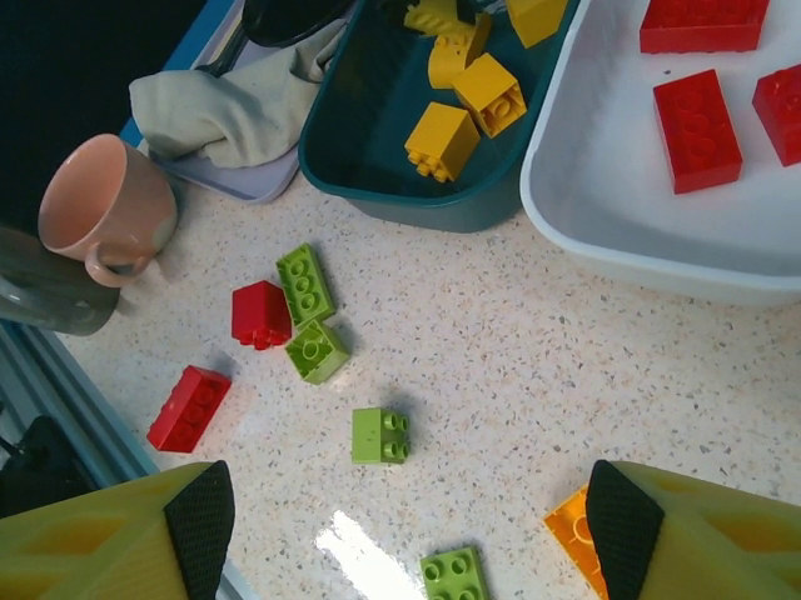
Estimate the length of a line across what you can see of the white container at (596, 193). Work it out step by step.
Actual size ~ 14.0 cm
Opposite edges: (527, 152), (774, 152)
Size in the image = 774 - 527 = 247 px
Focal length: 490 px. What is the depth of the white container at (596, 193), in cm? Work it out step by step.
Depth = focal length * actual size / size in the image = 490 * 14.0 / 247 = 27.8 cm
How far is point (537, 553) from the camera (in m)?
0.258
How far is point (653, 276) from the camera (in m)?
0.231
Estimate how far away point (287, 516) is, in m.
0.328
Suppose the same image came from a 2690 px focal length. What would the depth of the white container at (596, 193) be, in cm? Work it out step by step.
Depth = focal length * actual size / size in the image = 2690 * 14.0 / 247 = 152.5 cm
